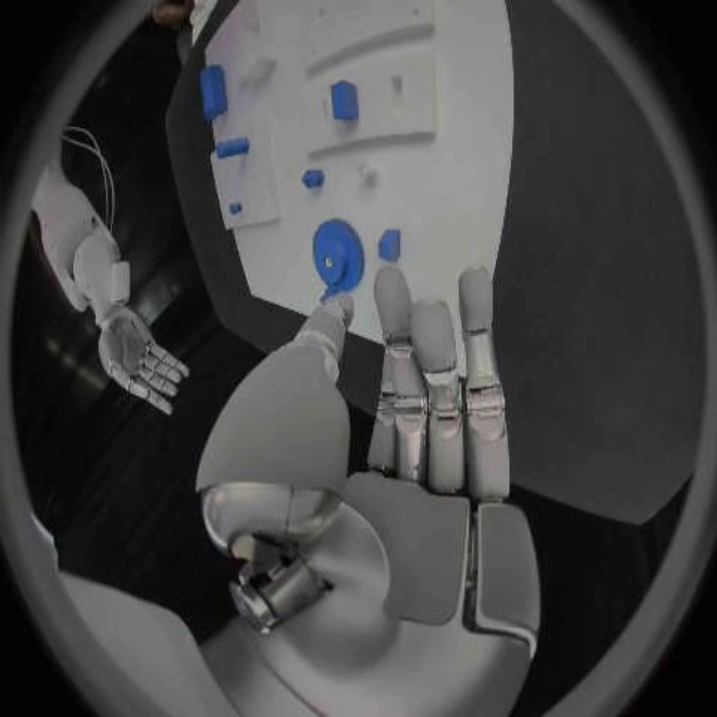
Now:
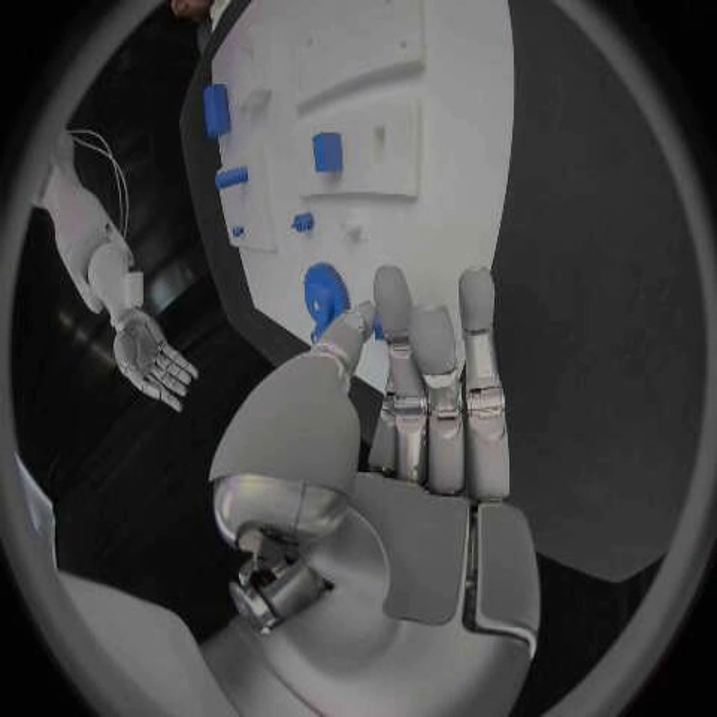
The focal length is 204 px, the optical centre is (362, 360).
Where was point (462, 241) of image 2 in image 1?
[480, 175]
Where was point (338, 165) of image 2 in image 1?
[353, 112]
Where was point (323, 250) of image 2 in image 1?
[335, 205]
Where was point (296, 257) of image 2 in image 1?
[303, 219]
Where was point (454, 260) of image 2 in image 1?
[474, 194]
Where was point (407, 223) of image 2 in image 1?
[425, 163]
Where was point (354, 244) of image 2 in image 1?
[370, 191]
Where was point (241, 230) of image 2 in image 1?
[239, 207]
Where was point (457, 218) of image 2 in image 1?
[474, 154]
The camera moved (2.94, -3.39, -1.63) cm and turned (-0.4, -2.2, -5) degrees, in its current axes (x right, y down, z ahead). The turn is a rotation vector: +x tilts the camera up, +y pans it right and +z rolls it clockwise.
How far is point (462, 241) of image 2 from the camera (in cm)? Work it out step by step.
Same point in image 1: (480, 175)
Lens distortion: too large to triangulate
Depth ≈ 11.9 cm
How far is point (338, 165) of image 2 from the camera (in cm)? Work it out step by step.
Same point in image 1: (353, 112)
Lens distortion: too large to triangulate
Depth ≈ 12.0 cm
